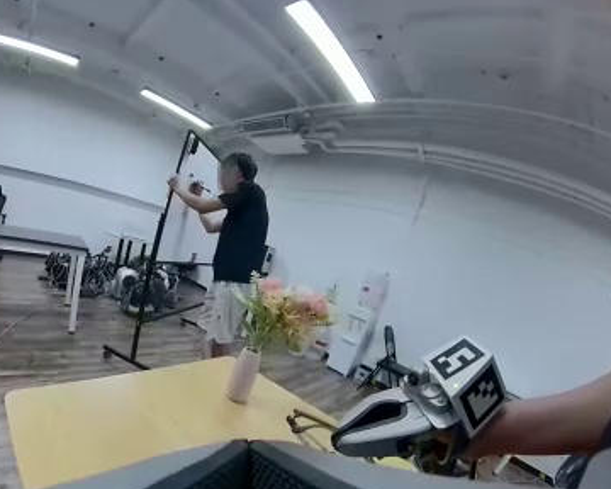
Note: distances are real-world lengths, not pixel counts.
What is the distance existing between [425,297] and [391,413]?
322.0 centimetres

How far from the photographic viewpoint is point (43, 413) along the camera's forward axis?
21.0 centimetres

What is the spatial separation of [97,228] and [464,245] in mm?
5833

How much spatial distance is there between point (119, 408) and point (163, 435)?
10.4 centimetres

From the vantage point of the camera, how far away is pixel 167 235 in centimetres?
161.0

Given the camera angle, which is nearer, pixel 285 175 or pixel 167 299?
pixel 167 299

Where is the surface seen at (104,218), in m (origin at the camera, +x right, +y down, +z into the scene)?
(-3.690, -0.711, 4.010)

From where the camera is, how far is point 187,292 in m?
4.331

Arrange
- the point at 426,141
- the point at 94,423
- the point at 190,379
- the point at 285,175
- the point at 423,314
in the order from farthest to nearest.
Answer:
the point at 285,175
the point at 426,141
the point at 423,314
the point at 190,379
the point at 94,423

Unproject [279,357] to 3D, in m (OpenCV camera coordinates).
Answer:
(-0.285, 1.352, 2.883)

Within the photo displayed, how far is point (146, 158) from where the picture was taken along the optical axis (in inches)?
180.11

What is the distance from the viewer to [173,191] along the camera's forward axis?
5.019ft

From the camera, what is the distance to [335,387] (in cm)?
256.1

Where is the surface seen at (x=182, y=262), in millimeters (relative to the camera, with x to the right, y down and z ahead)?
(-983, 111, 1924)

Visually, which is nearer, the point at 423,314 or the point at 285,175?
the point at 423,314

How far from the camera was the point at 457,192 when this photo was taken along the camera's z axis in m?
3.362

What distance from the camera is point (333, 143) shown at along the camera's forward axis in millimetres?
3768

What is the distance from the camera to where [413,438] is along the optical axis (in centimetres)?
22.1

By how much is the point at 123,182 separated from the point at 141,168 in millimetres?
470

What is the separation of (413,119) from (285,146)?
2001 mm

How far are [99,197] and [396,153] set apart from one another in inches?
191.79

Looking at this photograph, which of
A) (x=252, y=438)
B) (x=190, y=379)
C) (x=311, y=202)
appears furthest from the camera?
(x=311, y=202)

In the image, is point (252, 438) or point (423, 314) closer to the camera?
point (252, 438)
